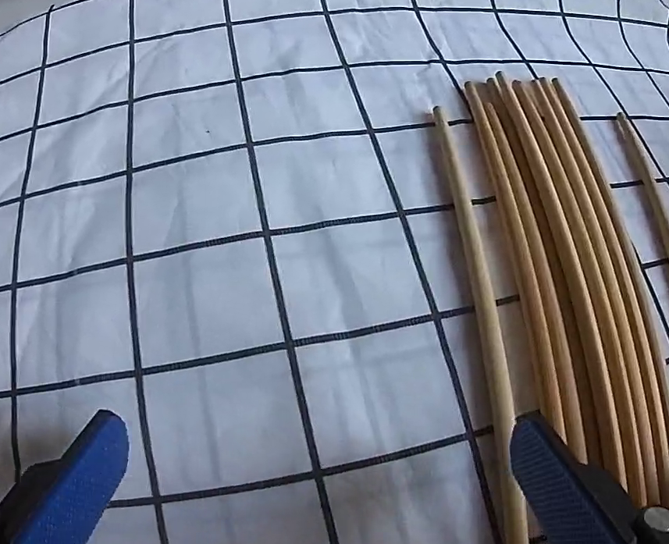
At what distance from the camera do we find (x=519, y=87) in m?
0.194

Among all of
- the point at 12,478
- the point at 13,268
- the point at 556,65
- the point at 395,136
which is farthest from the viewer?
the point at 556,65

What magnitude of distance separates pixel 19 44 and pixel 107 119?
0.087 m

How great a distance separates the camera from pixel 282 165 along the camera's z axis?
17.1 cm

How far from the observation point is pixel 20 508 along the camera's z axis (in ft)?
0.213

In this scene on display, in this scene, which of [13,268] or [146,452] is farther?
[13,268]

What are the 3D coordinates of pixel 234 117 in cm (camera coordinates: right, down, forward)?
(-3.9, -6.1, 18.0)

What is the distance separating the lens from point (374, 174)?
0.563ft

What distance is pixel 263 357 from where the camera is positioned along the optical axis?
140 millimetres

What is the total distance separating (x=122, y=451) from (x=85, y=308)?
5.8 cm

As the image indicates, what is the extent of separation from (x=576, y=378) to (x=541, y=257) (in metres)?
0.043

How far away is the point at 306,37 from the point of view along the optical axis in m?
0.202

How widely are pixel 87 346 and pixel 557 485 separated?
137 millimetres

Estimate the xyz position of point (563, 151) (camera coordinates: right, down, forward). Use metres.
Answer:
(0.096, -0.051, 0.180)

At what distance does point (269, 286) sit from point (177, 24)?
0.143 metres

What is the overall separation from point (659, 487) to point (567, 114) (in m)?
0.161

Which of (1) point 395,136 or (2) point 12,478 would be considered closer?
(2) point 12,478

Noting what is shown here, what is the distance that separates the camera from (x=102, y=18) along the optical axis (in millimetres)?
194

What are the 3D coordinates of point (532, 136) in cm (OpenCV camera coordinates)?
(8.1, -5.5, 17.7)

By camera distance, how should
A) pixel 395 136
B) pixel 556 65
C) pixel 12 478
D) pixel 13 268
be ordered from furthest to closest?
pixel 556 65 > pixel 395 136 > pixel 13 268 > pixel 12 478

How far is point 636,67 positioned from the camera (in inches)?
8.90

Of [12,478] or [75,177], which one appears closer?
[12,478]

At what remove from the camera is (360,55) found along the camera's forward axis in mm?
200
